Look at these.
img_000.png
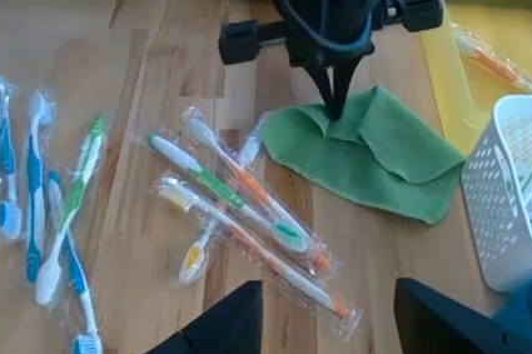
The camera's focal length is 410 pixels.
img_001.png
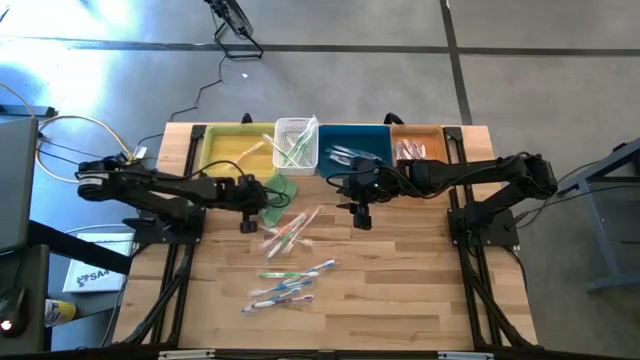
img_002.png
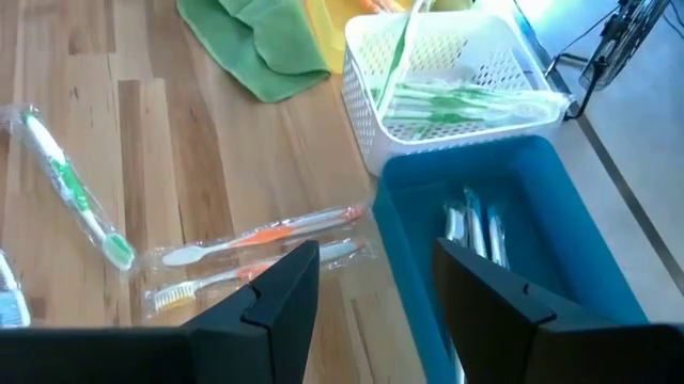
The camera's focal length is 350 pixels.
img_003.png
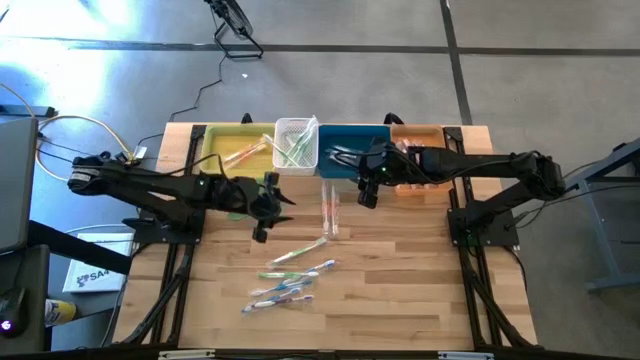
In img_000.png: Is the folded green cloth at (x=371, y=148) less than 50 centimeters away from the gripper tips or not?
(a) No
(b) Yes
(b) Yes
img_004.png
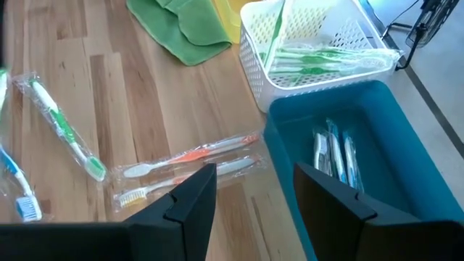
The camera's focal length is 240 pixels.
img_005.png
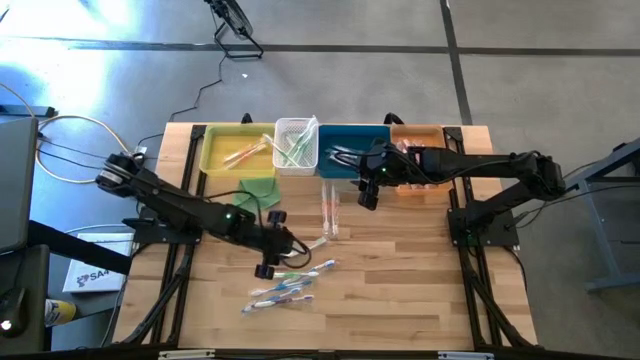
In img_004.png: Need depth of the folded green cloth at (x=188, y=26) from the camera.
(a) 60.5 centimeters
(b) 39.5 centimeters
(b) 39.5 centimeters
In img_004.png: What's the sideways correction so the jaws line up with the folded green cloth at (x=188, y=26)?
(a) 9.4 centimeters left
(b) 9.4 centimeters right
(a) 9.4 centimeters left
